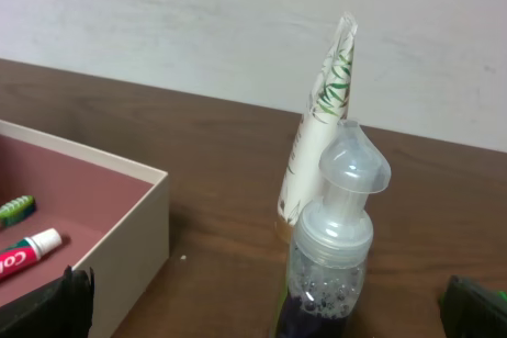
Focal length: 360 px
Would telling the robot to swing its gripper leftward in the camera frame send it away from it or toward it, with respect to the toothbrush @ (11, 213)?
Answer:
toward it
Of the two sideways gaps around the toothbrush @ (11, 213), is the gap to the left border the smaller one?
Answer:
yes
